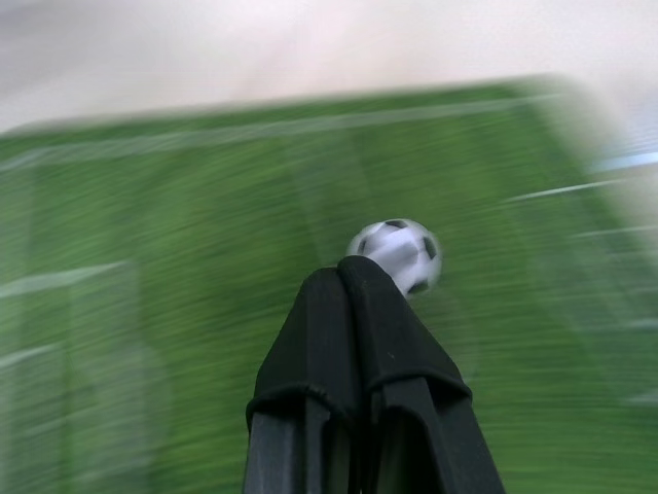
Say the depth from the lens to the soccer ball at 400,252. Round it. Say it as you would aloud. Ten centimetres.
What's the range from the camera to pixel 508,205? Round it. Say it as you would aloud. Seventeen centimetres.
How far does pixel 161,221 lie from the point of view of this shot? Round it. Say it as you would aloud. Fourteen centimetres.
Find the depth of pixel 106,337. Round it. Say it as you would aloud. Twelve centimetres.
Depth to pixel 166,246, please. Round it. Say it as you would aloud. Fourteen centimetres.
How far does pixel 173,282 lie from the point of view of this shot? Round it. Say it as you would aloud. Thirteen centimetres.
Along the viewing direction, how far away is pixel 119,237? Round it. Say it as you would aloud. Fourteen centimetres.
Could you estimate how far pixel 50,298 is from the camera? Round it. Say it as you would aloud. Thirteen centimetres.
